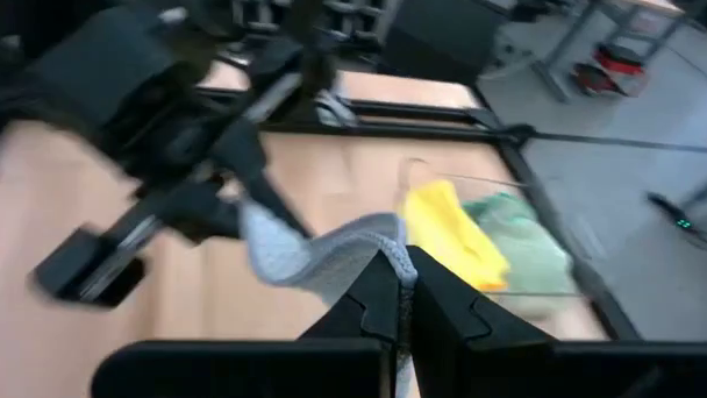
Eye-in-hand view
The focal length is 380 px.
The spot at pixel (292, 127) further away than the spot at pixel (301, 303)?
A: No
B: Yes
B: Yes

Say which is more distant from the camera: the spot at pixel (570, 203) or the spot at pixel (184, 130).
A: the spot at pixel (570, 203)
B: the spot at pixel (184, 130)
A: the spot at pixel (570, 203)

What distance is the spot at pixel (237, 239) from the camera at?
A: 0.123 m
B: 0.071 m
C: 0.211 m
C: 0.211 m

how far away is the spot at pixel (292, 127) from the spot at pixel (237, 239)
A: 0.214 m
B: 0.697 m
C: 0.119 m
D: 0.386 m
D: 0.386 m

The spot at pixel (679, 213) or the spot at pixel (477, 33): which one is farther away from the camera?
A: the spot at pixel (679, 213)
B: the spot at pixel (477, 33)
A: the spot at pixel (679, 213)

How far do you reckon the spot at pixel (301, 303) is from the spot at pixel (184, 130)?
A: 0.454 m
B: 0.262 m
B: 0.262 m

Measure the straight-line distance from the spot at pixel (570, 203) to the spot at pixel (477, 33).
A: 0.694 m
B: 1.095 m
B: 1.095 m

